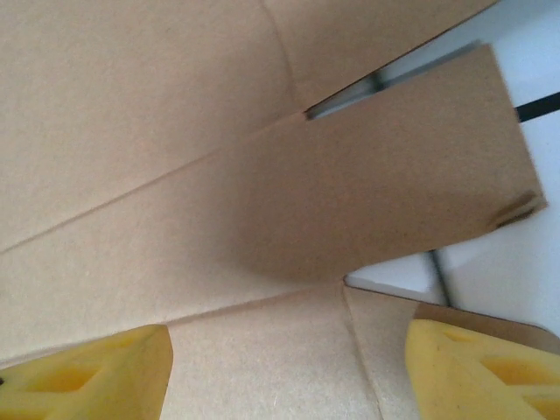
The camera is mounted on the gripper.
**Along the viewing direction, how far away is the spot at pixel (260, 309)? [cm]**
11.5 cm

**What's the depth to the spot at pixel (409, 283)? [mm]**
95 mm

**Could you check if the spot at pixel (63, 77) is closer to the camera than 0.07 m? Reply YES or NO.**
NO

